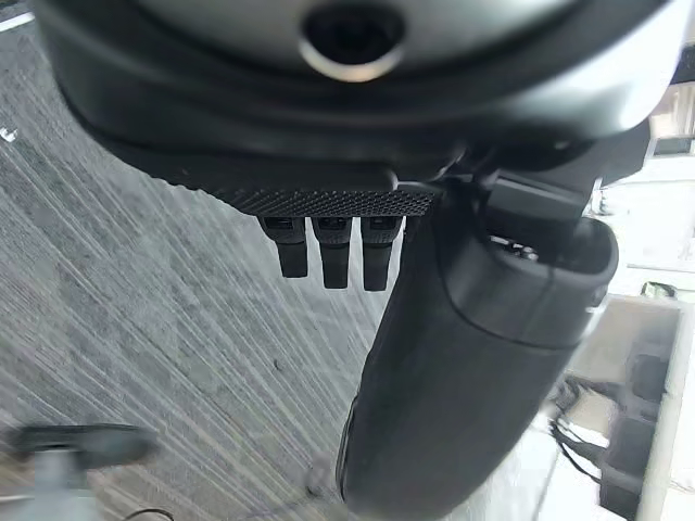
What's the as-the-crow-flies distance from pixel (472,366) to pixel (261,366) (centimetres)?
about 77.2 cm

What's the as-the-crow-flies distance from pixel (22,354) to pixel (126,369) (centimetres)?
about 14.0 cm

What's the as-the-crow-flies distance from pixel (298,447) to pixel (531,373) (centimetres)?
about 96.5 cm

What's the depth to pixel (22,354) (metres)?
about 0.479 m

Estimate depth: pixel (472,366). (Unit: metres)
about 0.062 m

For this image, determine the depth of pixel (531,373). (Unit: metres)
about 0.061 m

